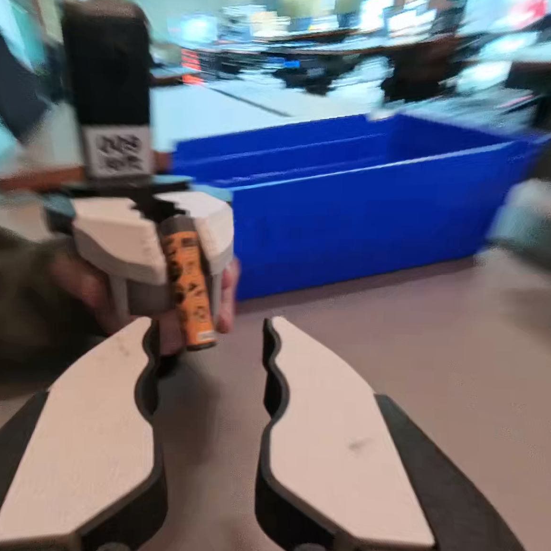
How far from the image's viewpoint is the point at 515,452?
215 mm

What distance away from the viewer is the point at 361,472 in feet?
0.23

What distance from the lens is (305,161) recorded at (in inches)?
20.43

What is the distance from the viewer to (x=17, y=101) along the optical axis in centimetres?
112.9

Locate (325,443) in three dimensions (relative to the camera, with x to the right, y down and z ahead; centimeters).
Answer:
(1.0, 3.5, 7.7)

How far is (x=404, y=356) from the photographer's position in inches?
11.24

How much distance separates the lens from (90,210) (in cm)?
15.7

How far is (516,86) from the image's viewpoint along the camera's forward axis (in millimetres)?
2020

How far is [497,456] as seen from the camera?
0.696 feet

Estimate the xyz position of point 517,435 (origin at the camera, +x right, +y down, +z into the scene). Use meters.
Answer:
(0.132, 0.092, 0.225)

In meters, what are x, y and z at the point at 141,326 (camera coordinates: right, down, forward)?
(-0.042, 0.016, 0.113)

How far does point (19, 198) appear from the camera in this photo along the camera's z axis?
25.26 inches
